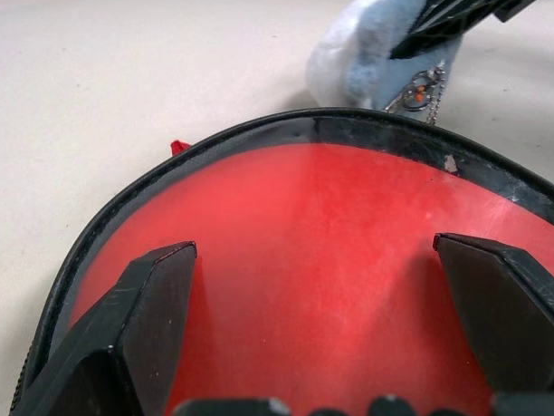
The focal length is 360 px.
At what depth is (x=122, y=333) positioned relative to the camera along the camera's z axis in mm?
60

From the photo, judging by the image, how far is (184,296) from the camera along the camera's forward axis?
0.10 metres

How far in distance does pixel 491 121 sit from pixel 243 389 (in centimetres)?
18.4

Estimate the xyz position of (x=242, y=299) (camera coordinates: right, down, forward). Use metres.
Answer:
(-0.010, 0.026, 0.101)

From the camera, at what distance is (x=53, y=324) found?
9.0 cm

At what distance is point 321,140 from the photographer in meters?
0.14

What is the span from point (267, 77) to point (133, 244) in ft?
0.44

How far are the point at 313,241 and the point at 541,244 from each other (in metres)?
0.07

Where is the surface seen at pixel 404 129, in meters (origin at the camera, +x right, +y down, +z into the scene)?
(0.052, -0.032, 0.143)

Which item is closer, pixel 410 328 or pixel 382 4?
pixel 410 328

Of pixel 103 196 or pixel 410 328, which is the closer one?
pixel 410 328

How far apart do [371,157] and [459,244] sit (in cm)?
5.3

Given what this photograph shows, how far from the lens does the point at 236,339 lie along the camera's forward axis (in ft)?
0.31

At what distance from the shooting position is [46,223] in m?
0.13

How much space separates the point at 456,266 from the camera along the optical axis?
0.316 feet

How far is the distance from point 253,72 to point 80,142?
103 millimetres

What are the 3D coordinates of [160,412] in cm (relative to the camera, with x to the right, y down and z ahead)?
(-2.3, 4.1, 7.0)

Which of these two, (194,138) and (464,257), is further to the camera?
(194,138)

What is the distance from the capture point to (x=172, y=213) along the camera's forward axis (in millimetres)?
121

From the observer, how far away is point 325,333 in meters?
0.10

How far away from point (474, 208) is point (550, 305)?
0.216 ft
